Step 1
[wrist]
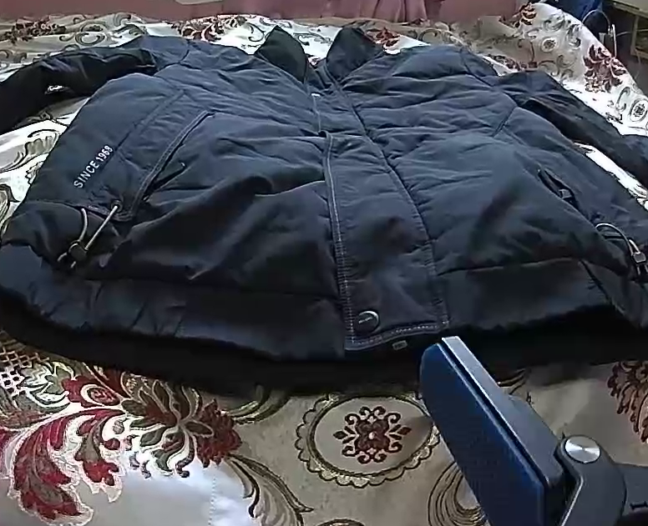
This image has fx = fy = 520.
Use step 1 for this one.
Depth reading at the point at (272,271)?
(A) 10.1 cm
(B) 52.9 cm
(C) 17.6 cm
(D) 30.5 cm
D
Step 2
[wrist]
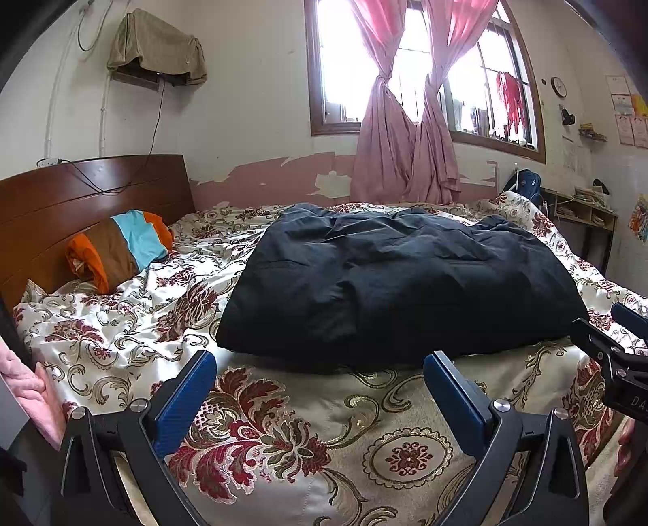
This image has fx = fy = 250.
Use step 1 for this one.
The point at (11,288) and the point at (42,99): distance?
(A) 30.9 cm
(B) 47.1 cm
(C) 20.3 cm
A
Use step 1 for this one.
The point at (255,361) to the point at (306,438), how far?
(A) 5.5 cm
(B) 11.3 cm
A
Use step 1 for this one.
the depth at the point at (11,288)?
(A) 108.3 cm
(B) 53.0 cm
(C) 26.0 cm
C
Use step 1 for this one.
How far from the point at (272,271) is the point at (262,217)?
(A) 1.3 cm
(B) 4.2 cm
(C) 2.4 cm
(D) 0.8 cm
B
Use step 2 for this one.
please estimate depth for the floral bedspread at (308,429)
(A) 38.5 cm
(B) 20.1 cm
B
